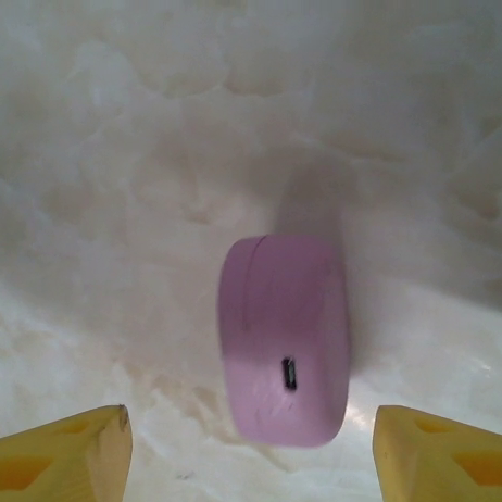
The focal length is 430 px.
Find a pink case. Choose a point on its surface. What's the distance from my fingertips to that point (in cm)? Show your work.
Where the fingertips would meet: at (253, 426), depth ≈ 9.3 cm
Pink case: at (285, 337), depth ≈ 9.9 cm
Forward = object depth − fingertip depth = 9.9 − 9.3 = 0.6 cm
Right of the fingertips ≈ 0.7 cm
Down from the fingertips ≈ -1.9 cm
Distance = √(forward² + right² + down²) = √(0.6² + 0.7² + (-1.9)²) = 2.1 cm
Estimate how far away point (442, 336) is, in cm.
12.1
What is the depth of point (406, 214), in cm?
11.8
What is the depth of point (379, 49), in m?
0.112
